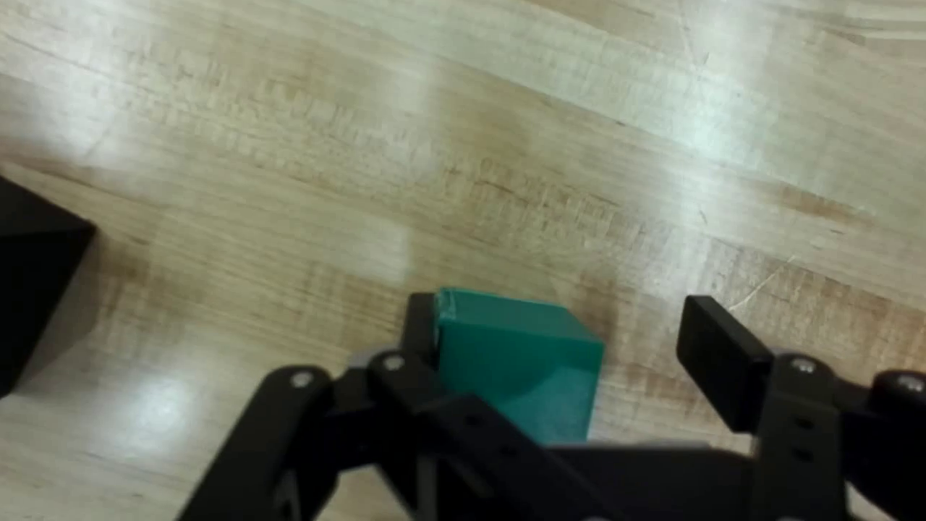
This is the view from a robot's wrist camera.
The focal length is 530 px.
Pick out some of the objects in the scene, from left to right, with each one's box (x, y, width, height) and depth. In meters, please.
- black box: [0, 178, 95, 219]; 0.154 m
- green box: [436, 288, 168, 156]; 0.148 m

